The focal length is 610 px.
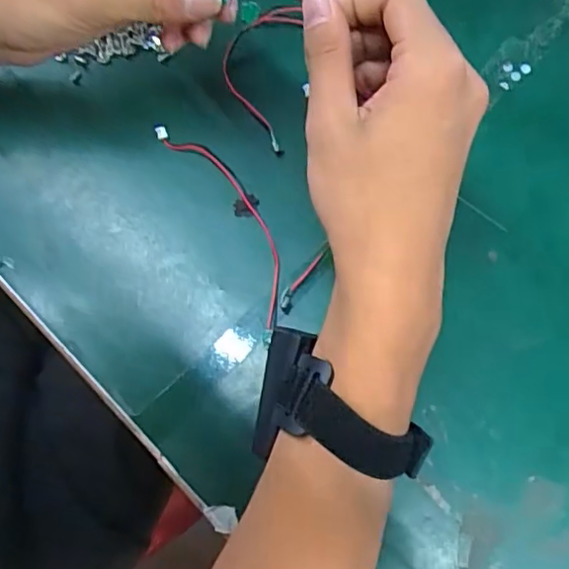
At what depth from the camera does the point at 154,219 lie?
38.2cm

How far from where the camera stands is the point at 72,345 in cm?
36.0

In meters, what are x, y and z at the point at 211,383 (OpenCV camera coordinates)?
(-0.043, 0.059, 0.359)

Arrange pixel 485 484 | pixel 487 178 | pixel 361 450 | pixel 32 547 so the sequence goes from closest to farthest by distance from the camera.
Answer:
pixel 361 450 < pixel 485 484 < pixel 487 178 < pixel 32 547

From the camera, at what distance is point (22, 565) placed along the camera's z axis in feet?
1.449

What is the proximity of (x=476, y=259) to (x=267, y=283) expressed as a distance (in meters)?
0.130

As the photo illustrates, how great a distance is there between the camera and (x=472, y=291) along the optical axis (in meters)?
0.370

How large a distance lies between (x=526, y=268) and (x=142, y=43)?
27.9 cm

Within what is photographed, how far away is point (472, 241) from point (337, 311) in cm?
14.4

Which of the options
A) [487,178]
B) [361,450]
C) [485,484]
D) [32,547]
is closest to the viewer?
[361,450]

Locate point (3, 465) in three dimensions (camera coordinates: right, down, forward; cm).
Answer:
(-21.2, 13.7, 45.8)

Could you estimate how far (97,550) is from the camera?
0.452 meters

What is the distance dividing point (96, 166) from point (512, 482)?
0.314 m

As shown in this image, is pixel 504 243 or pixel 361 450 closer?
pixel 361 450

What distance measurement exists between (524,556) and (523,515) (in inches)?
0.88

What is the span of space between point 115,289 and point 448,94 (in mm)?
227

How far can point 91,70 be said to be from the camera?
1.276 feet

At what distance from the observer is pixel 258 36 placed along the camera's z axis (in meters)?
0.394

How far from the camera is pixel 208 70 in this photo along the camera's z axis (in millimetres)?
398

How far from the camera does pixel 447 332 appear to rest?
364 millimetres

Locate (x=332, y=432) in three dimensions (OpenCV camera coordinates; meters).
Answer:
(0.021, 0.065, 0.268)

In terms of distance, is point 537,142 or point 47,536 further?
point 47,536

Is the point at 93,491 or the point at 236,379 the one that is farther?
the point at 93,491
